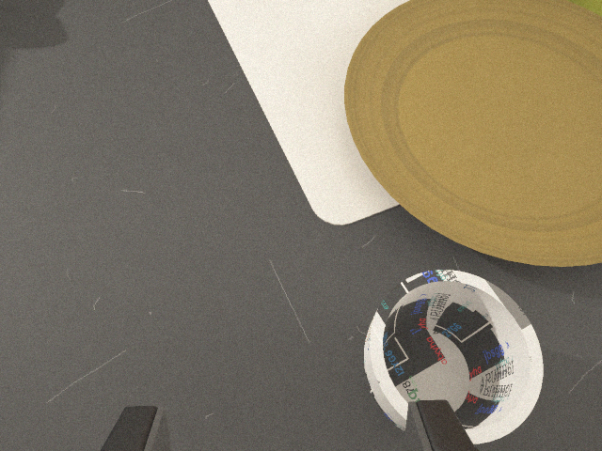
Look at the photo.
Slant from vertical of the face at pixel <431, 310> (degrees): 12°
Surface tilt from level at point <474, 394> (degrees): 69°
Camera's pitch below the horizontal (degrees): 63°
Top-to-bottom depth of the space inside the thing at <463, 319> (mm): 42 mm
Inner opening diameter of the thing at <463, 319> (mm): 50 mm
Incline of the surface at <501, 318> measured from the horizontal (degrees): 89°
